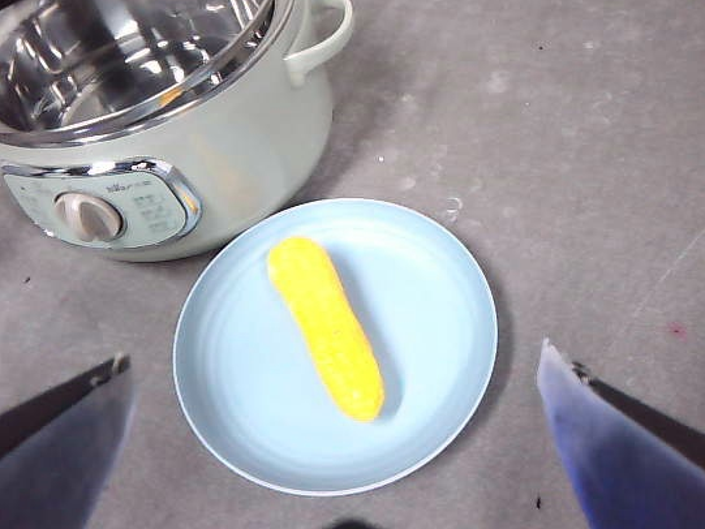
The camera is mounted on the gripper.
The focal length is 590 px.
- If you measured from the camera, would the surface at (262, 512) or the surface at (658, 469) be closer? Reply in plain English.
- Comparing how far the surface at (262, 512) and the surface at (658, 469) are from the camera, the nearer is the surface at (658, 469).
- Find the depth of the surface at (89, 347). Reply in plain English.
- From the lens, the surface at (89, 347) is about 16.0 inches away.
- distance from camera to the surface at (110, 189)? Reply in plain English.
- The surface at (110, 189) sits 13.5 inches from the camera.
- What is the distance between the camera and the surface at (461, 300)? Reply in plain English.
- The surface at (461, 300) sits 14.8 inches from the camera.
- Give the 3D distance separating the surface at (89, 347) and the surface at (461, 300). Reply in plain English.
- The surface at (89, 347) and the surface at (461, 300) sit about 10.1 inches from each other.
